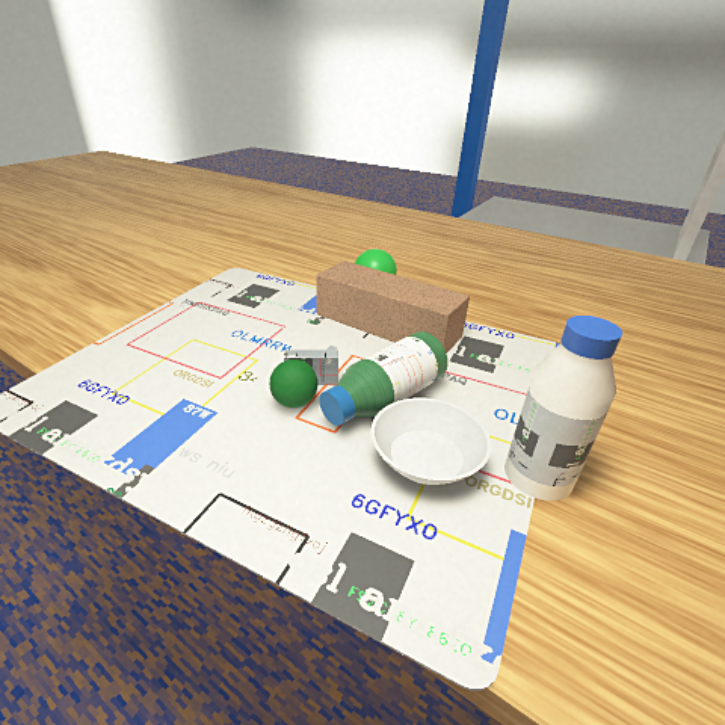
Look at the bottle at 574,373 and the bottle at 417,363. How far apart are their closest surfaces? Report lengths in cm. About 8.9 centimeters
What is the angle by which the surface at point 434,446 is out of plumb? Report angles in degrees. About 90 degrees
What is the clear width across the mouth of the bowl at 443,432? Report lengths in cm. About 8.3 centimeters
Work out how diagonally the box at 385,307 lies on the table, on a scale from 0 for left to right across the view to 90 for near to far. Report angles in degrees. About 33 degrees
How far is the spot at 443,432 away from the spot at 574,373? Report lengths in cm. About 12.1 centimeters
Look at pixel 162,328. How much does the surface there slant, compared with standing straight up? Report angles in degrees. About 90 degrees
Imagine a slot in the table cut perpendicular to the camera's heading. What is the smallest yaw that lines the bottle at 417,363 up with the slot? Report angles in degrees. About 44 degrees
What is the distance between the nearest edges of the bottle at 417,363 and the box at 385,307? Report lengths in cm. About 3.2 centimeters
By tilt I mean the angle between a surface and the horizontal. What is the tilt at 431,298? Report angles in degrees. About 0 degrees
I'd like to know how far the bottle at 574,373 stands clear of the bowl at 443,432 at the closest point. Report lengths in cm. About 1.5 centimeters
